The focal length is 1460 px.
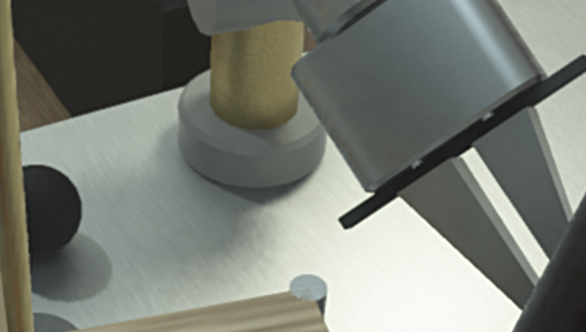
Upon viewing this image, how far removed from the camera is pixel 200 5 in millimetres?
909

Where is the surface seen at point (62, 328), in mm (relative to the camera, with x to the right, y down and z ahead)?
(-132, 93, 832)

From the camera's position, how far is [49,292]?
0.88m

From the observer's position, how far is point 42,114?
7.771 feet

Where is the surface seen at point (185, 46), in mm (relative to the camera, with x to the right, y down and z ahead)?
(-143, -159, 1950)

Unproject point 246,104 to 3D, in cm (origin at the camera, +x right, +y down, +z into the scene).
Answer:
(-3.0, -4.0, 94.8)

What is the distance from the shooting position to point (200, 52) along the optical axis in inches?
77.54

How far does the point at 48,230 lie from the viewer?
87.1 centimetres

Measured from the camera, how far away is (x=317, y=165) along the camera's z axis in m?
0.98

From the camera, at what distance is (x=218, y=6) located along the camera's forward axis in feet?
2.87

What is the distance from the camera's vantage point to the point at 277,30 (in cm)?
91.3

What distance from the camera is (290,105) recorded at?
0.96 meters
